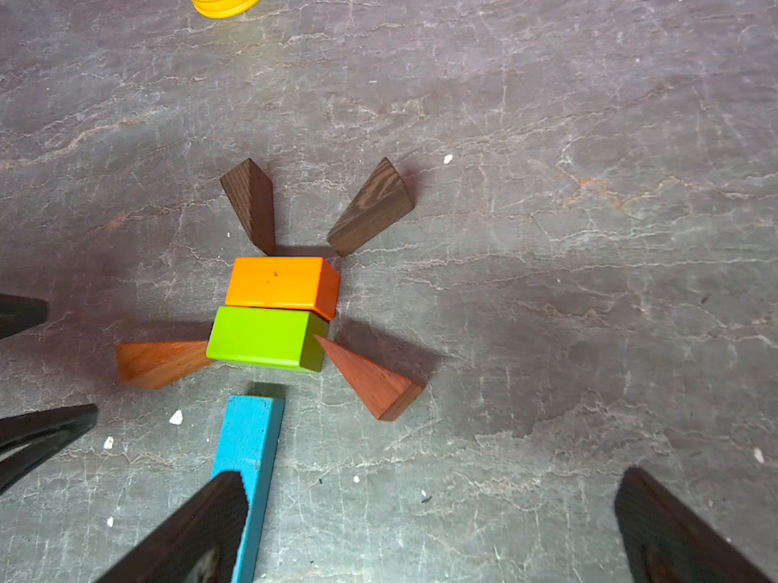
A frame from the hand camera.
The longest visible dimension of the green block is 0.06 m.
